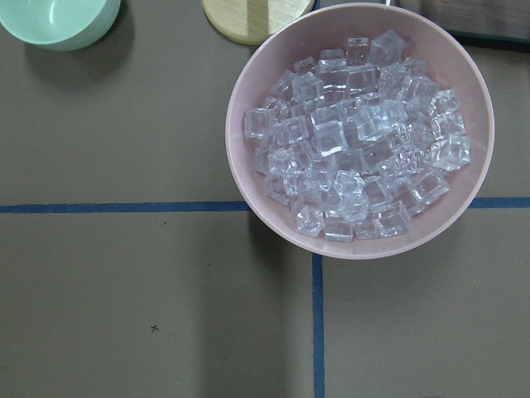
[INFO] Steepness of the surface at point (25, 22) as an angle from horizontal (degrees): 58
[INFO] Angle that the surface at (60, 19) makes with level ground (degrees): 5
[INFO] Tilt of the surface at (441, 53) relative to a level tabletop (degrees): 68
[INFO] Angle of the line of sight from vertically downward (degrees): 9
